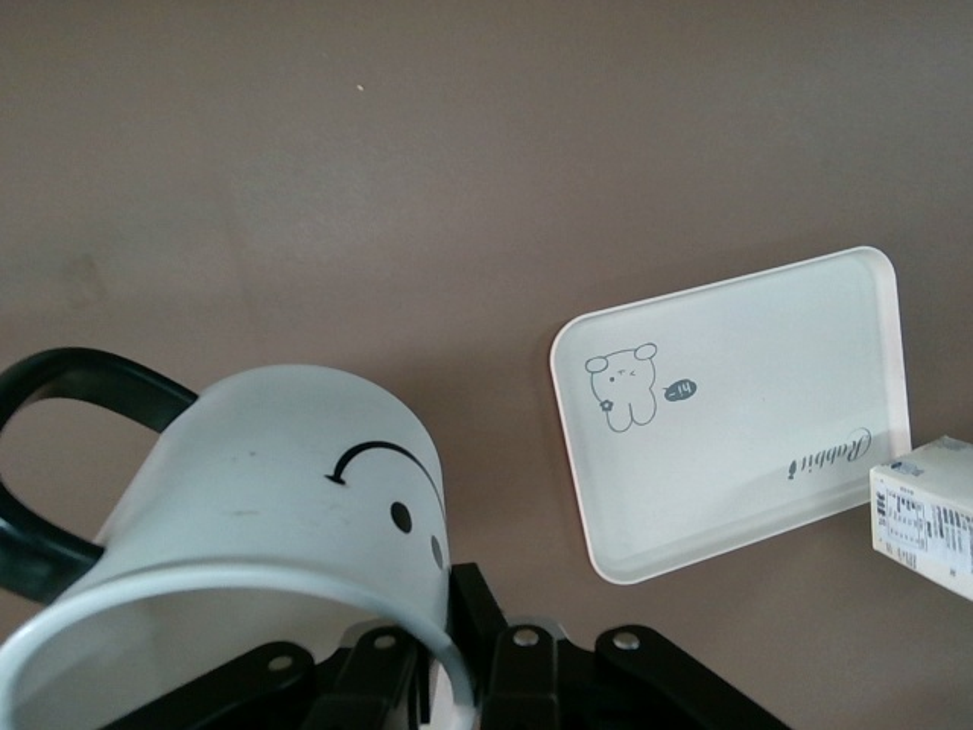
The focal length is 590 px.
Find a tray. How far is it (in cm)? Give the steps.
Pixel: (728, 418)
Edge pixels: (710, 285), (772, 536)
Size in pixels = sqrt((772 - 710)^2 + (536 - 285)^2) = 259 px
Real size: about 22.0 cm
Distance from the camera = focal length * real size / size in pixels = 590 * 22.0 / 259 = 50.1 cm
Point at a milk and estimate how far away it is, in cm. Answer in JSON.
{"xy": [931, 513], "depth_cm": 43.1}
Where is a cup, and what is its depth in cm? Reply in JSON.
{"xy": [259, 525], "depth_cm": 10.9}
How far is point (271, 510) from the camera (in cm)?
11.3
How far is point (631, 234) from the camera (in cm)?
44.0
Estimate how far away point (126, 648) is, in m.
0.139
